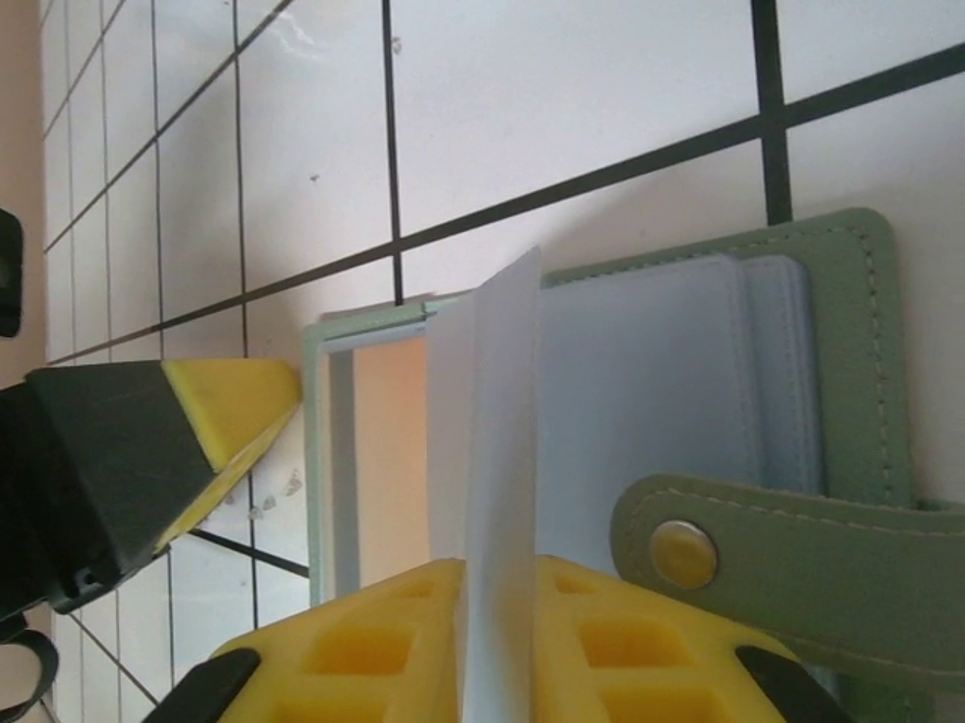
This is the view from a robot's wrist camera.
Lateral offset direction of the green strap relative to the TCP: left or right?
Answer:
Right.
Calculate the end-effector-frame translation, excluding approach, that aligns the gripper with the metal snap.
Answer:
You'd go 2.6 cm right and 1.2 cm up.
Estimate the distance from the camera to the green strap.
Answer:
Around 7.5 cm.
I want to know how far the metal snap is from the camera.
Answer:
It's about 8.3 cm away.
